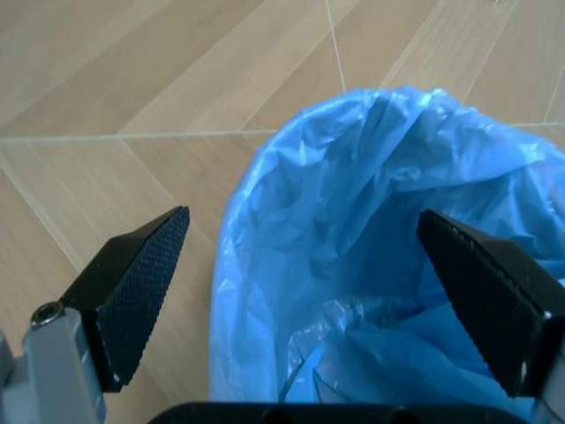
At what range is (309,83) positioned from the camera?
0.54 meters

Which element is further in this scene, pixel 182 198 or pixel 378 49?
pixel 378 49

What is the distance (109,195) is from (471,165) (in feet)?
1.47

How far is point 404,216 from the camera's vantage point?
0.27m

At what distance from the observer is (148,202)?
42.3cm

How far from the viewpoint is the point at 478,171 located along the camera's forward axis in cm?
20.5

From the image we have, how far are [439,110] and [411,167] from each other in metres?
0.04

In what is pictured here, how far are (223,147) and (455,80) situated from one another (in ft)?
1.56

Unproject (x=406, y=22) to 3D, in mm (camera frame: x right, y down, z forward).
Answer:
(279, -316, 625)

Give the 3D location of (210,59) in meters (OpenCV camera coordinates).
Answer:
(-0.130, -0.216, 0.533)

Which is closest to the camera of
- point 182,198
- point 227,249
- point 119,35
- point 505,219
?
point 227,249

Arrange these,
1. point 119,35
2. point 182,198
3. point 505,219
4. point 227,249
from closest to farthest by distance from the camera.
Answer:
1. point 227,249
2. point 505,219
3. point 182,198
4. point 119,35

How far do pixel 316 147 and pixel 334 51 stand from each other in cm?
41.5

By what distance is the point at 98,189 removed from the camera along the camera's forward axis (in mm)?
422

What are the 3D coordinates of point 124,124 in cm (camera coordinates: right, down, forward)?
(-25.4, -10.9, 46.5)

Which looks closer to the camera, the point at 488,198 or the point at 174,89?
the point at 488,198

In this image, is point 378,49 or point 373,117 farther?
point 378,49

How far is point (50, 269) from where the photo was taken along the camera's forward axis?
14.78 inches

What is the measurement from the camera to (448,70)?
1.922 feet

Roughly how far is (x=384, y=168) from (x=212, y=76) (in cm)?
37.9

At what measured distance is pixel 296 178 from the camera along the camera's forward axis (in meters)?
0.23

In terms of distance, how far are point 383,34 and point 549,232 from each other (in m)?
0.52

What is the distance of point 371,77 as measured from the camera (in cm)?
55.8
